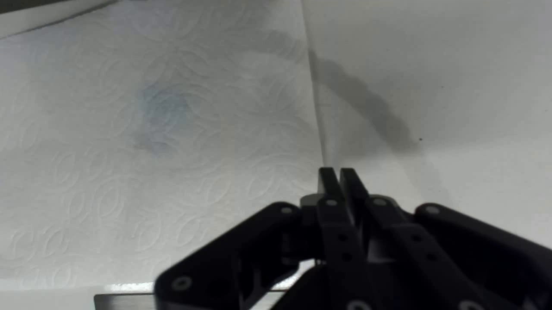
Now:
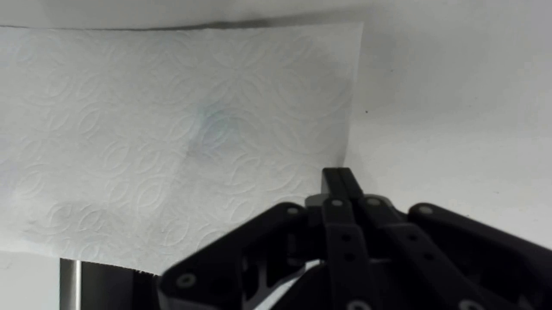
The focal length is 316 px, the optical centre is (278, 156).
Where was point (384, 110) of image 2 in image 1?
[441, 133]
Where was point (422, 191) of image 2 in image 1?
[506, 219]
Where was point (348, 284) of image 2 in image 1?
on the gripper
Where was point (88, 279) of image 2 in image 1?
out of view
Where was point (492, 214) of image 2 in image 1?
out of view
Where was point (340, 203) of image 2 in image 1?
on the gripper
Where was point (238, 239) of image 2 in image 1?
on the gripper
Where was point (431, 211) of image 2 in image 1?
on the gripper
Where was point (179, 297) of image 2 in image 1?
on the gripper
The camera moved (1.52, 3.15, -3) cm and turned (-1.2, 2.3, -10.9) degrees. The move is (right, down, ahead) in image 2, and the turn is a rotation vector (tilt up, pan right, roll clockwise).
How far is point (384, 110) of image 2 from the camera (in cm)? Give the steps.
Match in image 1: (441, 133)
Lens distortion: small
With the camera's turn undone = (441, 133) rotated by (1.2, -2.3, 10.9) degrees = (427, 156)
Disparity in y = 156 - 110 = 46 px
Pixels from centre = 156 - 156 = 0 px
Depth = (focal length × move down - pixels from centre × move ahead) / disparity = (316 × 3.15 - 0 × (-3)) / 46 = (995.4 - 0) / 46 = 995.4 / 46 = 21.6 cm
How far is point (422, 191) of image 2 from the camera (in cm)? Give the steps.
Match in image 1: (506, 219)
Lens distortion: small
With the camera's turn undone = (506, 219) rotated by (1.2, -2.3, 10.9) degrees = (471, 250)
Disparity in y = 250 - 191 = 59 px
Pixels from centre = 250 - 156 = 94 px
Depth = (focal length × move down - pixels from centre × move ahead) / disparity = (316 × 3.15 - 94 × (-3)) / 59 = (995.4 - (-282)) / 59 = 1277.4 / 59 = 21.7 cm
